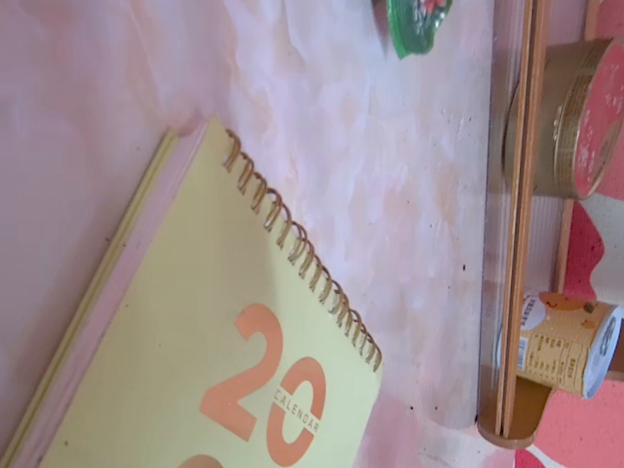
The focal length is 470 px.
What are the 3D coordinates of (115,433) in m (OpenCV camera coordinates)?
(-0.046, 0.045, 0.101)

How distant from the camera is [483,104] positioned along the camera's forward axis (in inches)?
13.61

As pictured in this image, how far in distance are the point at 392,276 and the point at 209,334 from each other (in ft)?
0.481

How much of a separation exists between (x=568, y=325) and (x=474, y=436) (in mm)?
114

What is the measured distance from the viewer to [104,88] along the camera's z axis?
0.328 feet

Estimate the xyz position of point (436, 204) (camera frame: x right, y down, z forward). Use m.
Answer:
(0.063, -0.013, 0.299)

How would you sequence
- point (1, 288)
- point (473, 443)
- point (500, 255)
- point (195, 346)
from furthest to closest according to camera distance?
point (473, 443) → point (500, 255) → point (195, 346) → point (1, 288)

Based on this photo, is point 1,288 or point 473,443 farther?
point 473,443

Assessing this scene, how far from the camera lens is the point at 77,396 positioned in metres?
0.089

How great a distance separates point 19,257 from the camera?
0.275 feet

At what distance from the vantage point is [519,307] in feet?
1.300

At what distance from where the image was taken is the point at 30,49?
8.4 cm

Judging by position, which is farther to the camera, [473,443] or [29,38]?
[473,443]

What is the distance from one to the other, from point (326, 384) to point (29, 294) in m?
0.125

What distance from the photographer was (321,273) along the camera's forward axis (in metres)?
0.180

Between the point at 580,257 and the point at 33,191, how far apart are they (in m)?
0.599

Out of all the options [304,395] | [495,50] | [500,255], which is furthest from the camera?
[500,255]

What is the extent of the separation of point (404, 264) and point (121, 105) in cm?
19.5

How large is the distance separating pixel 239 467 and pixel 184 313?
58 millimetres

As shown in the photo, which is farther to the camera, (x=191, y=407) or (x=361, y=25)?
(x=361, y=25)

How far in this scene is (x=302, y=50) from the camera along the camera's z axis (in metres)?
0.170

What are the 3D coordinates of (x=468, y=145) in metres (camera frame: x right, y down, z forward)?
(0.087, -0.047, 0.335)

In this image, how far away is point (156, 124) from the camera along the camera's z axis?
114 millimetres
